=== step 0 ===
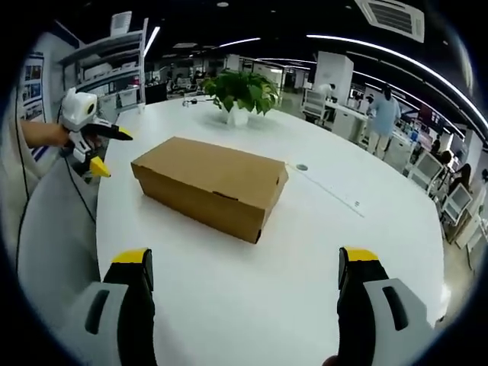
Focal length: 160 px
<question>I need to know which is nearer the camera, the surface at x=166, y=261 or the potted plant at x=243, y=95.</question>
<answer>The surface at x=166, y=261</answer>
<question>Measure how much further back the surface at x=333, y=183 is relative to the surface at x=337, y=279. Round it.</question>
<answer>23 centimetres</answer>
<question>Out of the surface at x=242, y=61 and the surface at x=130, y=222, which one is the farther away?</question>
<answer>The surface at x=242, y=61</answer>
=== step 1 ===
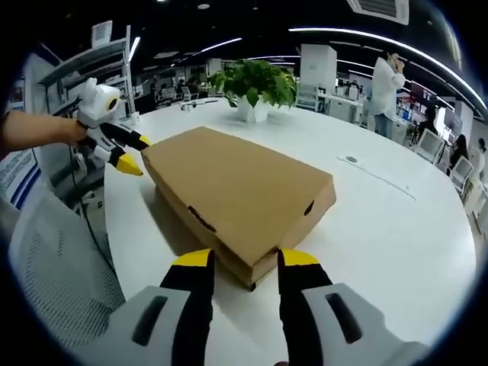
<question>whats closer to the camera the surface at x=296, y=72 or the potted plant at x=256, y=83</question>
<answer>The potted plant at x=256, y=83</answer>
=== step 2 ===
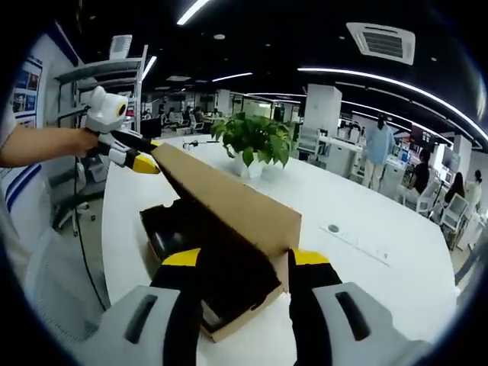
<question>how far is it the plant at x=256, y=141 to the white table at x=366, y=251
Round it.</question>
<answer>57 centimetres</answer>
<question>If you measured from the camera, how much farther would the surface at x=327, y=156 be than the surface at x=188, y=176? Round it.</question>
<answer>304 centimetres</answer>
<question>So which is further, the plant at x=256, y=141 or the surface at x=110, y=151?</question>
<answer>The plant at x=256, y=141</answer>
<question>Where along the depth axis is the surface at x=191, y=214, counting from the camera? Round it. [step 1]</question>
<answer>13 centimetres</answer>
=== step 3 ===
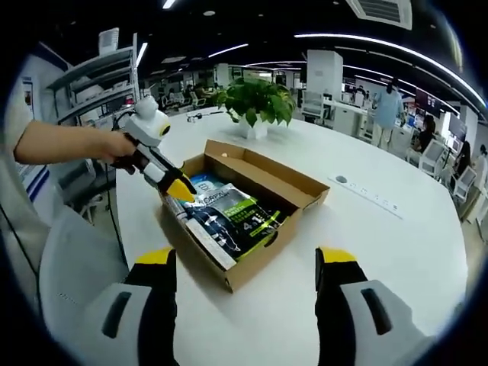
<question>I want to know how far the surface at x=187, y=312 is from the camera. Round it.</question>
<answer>17 centimetres</answer>
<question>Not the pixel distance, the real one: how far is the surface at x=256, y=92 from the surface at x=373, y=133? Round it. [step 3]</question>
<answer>245 centimetres</answer>
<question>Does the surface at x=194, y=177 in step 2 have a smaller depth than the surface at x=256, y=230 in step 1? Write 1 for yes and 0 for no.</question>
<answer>0</answer>
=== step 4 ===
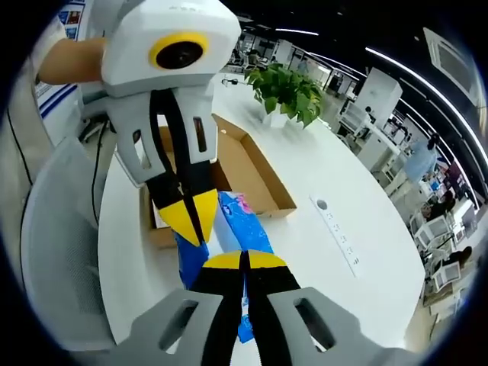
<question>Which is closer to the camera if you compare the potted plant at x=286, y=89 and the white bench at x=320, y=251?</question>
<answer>The white bench</answer>
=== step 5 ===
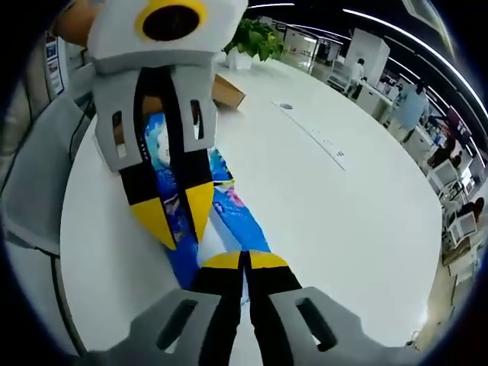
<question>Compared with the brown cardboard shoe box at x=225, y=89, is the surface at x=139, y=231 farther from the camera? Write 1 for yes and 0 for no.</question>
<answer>0</answer>
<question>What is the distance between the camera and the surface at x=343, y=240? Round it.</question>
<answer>20 centimetres</answer>
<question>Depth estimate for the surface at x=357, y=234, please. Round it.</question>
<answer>20 centimetres</answer>
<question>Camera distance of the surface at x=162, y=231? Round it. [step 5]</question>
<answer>9 centimetres</answer>
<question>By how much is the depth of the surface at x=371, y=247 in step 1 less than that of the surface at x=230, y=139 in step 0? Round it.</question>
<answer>44 centimetres</answer>
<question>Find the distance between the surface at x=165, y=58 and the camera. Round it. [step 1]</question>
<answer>453 centimetres</answer>
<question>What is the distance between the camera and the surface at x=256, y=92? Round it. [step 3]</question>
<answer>57 centimetres</answer>
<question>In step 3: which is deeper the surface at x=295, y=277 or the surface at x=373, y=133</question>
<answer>The surface at x=373, y=133</answer>
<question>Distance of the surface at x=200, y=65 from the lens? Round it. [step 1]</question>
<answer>533 centimetres</answer>
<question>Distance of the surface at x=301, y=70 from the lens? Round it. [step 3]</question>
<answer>476 centimetres</answer>
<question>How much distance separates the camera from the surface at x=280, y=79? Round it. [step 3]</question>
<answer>553 centimetres</answer>
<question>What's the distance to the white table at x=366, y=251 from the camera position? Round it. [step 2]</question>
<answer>33 centimetres</answer>
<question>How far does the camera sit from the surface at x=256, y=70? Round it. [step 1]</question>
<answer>50 centimetres</answer>
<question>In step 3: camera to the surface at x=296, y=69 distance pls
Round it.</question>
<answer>494 centimetres</answer>
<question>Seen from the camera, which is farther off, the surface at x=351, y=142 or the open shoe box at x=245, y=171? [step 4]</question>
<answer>The surface at x=351, y=142</answer>
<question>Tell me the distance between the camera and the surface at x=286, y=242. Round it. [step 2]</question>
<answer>11 centimetres</answer>
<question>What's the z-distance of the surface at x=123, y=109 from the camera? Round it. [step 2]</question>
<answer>21 centimetres</answer>
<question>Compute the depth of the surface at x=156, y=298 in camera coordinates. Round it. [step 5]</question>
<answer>13 centimetres</answer>
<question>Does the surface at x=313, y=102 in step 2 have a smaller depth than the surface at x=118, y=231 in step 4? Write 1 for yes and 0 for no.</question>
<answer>0</answer>
